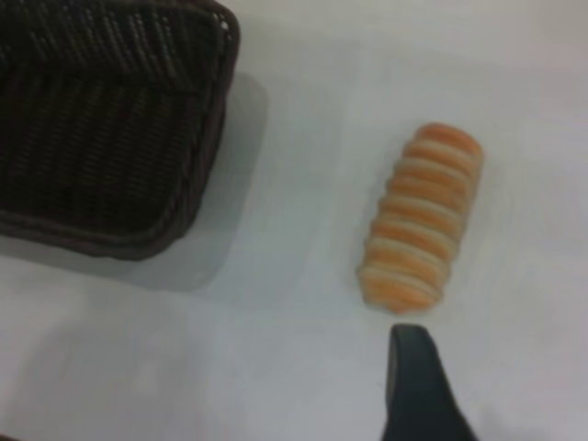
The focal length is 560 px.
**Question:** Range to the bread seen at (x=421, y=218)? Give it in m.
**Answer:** 0.390 m.

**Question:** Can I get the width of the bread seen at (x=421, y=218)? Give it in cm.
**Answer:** 6.3 cm.

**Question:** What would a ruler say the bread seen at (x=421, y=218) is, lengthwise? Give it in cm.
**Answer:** 14.2 cm.

